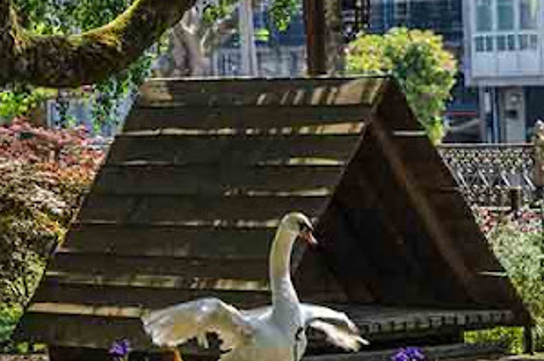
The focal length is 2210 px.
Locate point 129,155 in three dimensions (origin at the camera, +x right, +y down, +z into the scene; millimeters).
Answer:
(-1001, -179, 15548)

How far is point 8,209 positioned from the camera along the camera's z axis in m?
17.3

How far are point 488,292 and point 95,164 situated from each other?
240 inches

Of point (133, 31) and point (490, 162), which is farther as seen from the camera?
point (490, 162)

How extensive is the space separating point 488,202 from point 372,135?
15.2 meters

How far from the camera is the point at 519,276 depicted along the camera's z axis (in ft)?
54.5

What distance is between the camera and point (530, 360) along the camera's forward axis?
14.4 m

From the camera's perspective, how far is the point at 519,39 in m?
66.1

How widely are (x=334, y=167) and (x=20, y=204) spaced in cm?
410

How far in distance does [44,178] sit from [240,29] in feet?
156

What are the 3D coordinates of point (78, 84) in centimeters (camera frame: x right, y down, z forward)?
(-107, -53, 1225)

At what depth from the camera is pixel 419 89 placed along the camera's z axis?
6005 cm

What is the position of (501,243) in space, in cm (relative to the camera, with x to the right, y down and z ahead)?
(184, 51, 1772)

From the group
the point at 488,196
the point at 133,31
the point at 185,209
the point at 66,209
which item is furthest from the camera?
the point at 488,196

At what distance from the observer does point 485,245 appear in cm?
1487

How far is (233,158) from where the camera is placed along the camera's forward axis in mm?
14792

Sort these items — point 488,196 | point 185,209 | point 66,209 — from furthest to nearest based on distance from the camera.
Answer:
point 488,196 → point 66,209 → point 185,209

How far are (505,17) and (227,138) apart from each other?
5251 cm

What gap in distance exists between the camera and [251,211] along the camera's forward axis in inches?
557

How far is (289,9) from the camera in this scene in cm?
2721

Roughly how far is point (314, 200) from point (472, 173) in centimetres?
1732

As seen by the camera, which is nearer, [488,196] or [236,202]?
[236,202]

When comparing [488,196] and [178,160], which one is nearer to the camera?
[178,160]
